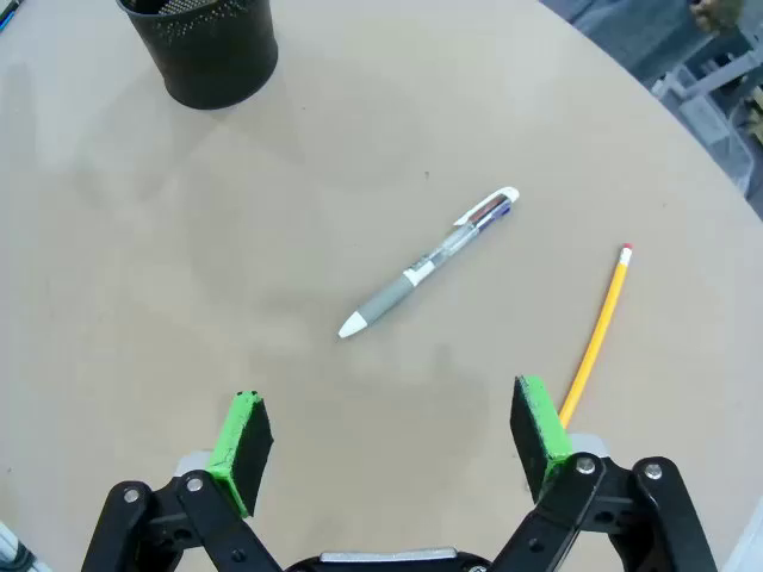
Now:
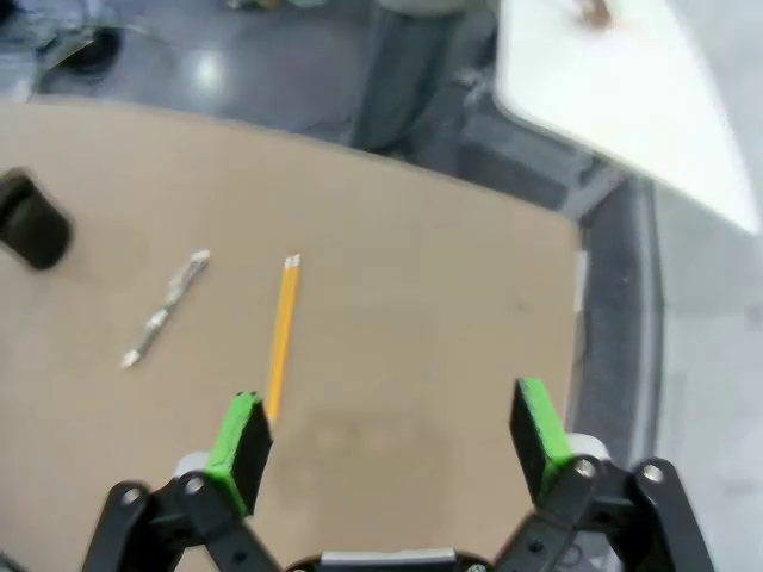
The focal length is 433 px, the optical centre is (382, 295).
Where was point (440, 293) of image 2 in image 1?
[730, 359]
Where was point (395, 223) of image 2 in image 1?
[715, 254]
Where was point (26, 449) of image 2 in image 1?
[93, 414]
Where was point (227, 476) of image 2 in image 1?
on the gripper
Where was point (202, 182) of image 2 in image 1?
[513, 80]
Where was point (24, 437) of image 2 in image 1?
[93, 393]
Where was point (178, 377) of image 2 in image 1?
[426, 380]
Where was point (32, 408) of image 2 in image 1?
[121, 348]
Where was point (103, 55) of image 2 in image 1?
out of view
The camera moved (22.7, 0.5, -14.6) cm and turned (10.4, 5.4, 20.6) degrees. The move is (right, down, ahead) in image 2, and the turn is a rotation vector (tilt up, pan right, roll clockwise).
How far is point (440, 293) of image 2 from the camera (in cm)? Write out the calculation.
Same point in image 1: (730, 359)
Lens distortion: too large to triangulate
Depth ≈ 45.9 cm
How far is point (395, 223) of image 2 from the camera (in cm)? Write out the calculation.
Same point in image 1: (715, 254)
Lens distortion: too large to triangulate
Depth ≈ 48.1 cm
